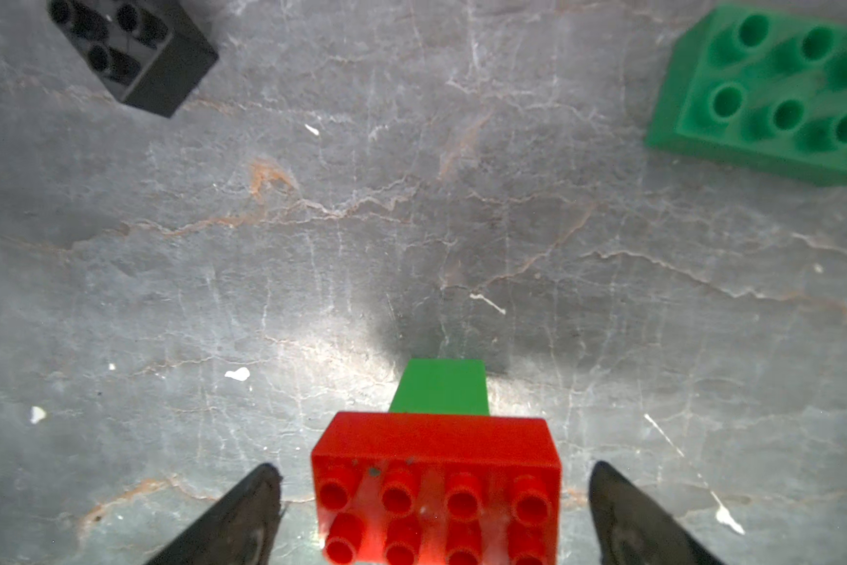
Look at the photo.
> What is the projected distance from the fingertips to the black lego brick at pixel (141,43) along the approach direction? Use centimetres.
That'd be 6.7 centimetres.
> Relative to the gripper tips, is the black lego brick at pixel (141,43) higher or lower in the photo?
In the photo, the black lego brick at pixel (141,43) appears higher than the gripper tips.
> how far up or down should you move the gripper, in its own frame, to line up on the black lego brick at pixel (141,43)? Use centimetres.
Go 10.8 centimetres up.
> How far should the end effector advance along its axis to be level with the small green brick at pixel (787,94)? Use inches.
About 1.6 inches.
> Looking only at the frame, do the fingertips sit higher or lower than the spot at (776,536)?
In the frame, the fingertips appear higher than the spot at (776,536).
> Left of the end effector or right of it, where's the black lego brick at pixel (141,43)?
Going by the photo, left.
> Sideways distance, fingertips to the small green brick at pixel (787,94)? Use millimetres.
About 95 millimetres right, I think.
